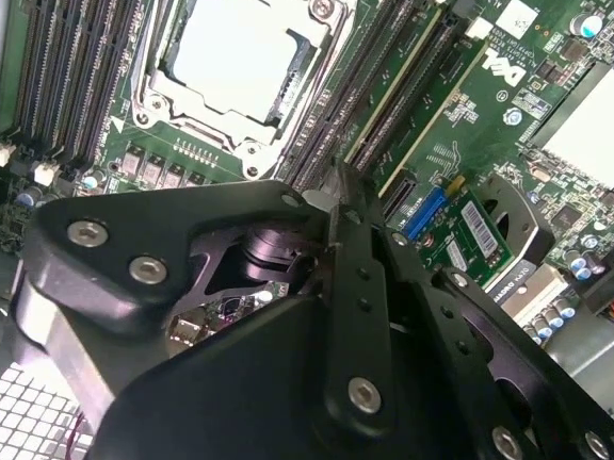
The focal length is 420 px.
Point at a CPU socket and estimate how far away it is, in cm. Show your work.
Location: (245, 48)
Opposite edges: (146, 36), (325, 80)
Apparent size = sqrt((325 - 146)^2 + (80 - 36)^2) = 184 px
True size: about 7.7 cm
Depth = focal length * true size / apparent size = 420 * 7.7 / 184 = 17.6 cm
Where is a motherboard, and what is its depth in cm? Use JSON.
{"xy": [491, 88], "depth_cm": 18.5}
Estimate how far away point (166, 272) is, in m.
0.073
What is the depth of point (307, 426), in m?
0.061
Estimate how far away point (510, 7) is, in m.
0.169
